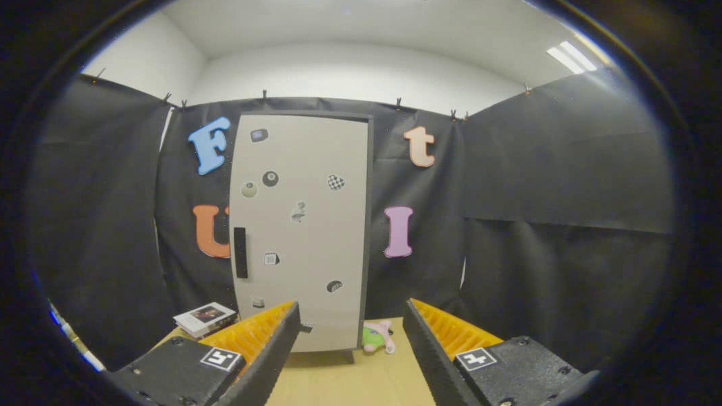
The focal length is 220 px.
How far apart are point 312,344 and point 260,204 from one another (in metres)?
0.530

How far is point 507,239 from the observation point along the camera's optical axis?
0.922 m

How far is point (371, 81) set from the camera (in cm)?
126.6

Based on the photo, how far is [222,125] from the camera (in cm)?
102.7

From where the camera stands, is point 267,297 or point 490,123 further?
point 490,123

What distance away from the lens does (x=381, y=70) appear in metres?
1.292

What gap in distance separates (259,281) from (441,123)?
1.393 metres

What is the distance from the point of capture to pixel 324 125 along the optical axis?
1.877ft

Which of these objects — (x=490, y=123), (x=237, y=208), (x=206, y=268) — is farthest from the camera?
(x=490, y=123)

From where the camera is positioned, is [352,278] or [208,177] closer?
[352,278]

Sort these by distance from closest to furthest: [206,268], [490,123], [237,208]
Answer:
[237,208] → [206,268] → [490,123]

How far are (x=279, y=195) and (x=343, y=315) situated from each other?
0.437 metres

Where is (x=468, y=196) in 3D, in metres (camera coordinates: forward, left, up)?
(1.216, -0.654, 0.055)

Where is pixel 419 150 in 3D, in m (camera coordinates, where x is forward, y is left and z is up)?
(1.222, -0.346, 0.357)

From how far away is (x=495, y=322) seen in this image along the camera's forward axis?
82.8cm

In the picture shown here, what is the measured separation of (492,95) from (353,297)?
203.1 cm

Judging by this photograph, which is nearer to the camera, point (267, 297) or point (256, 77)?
point (267, 297)

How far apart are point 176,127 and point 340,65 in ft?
3.991

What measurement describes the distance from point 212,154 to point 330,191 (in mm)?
912

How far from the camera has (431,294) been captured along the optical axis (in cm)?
114.2

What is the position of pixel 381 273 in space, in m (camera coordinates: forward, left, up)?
(1.107, -0.114, -0.426)

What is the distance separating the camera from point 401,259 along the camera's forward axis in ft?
3.722

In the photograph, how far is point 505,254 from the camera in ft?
3.006
